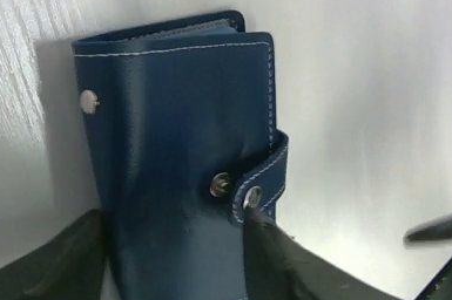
- Euclidean distance to the card holder at [180, 149] from fingertips: 2.4 cm
